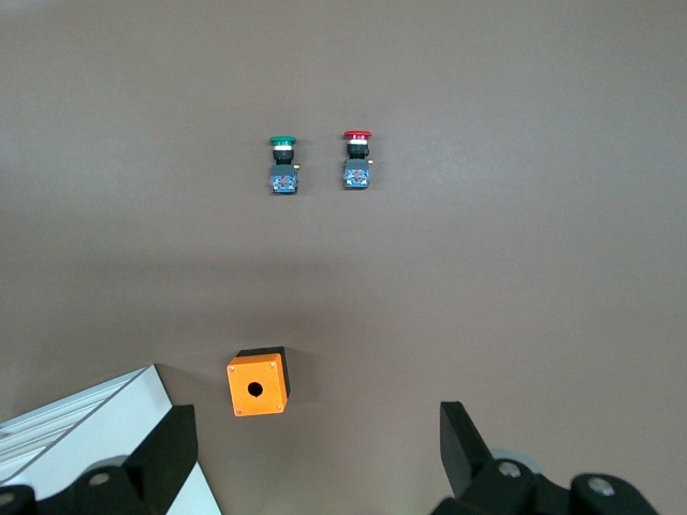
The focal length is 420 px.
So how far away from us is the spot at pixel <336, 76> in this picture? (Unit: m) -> Roughly 0.584 m from the viewpoint.
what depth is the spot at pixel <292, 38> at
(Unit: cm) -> Roughly 57.9 cm from the viewpoint.
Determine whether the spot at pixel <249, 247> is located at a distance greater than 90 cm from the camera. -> Nope
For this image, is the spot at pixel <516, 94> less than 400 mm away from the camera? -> Nope
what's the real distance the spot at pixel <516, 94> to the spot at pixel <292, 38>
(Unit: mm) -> About 325 mm.
